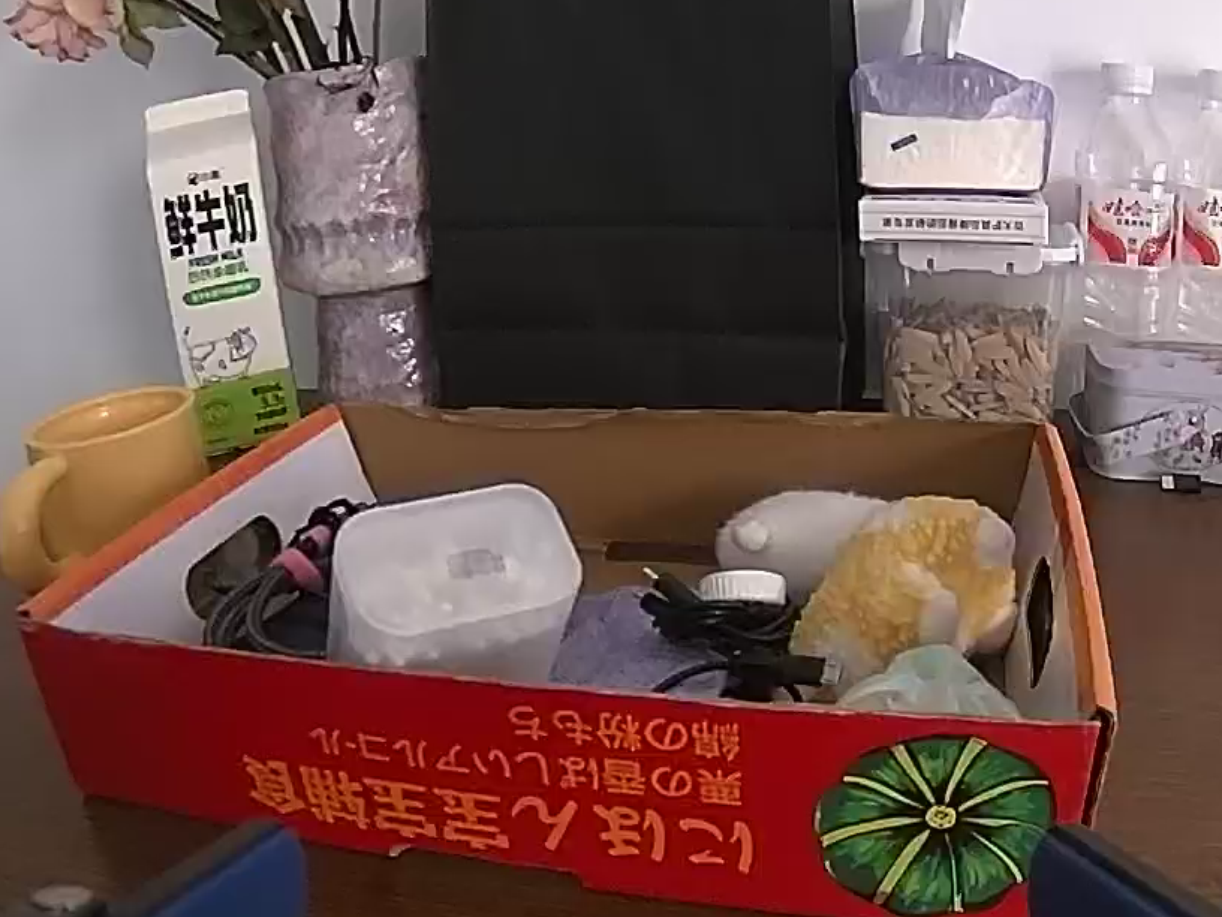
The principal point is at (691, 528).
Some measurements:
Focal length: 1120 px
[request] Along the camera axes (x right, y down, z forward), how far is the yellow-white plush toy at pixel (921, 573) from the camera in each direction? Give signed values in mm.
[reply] 81, 2, 355
